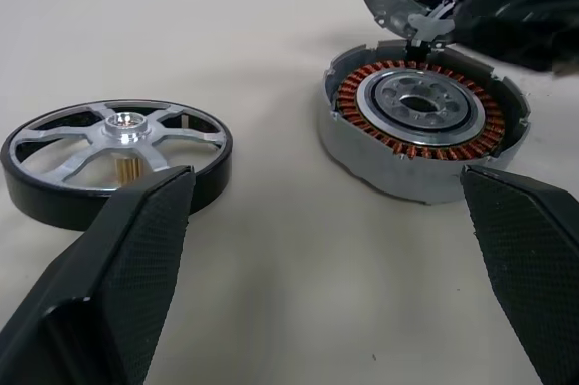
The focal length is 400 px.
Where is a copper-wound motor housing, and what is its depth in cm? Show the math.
Position in the image: (405, 121)
Edges: (321, 106), (523, 140)
Span in the image = sqrt((523 - 321)^2 + (140 - 106)^2) = 205 px
Physical span: about 8.5 cm
Distance = focal length * physical span / span in the image = 400 * 8.5 / 205 = 16.6 cm
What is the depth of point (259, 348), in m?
0.118
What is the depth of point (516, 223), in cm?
7.9
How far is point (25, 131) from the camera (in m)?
0.153
